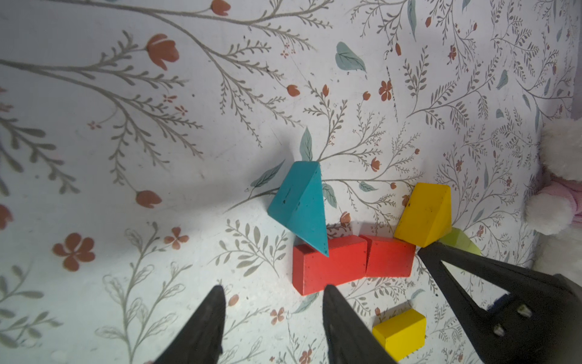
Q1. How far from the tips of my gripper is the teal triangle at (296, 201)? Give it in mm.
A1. 47

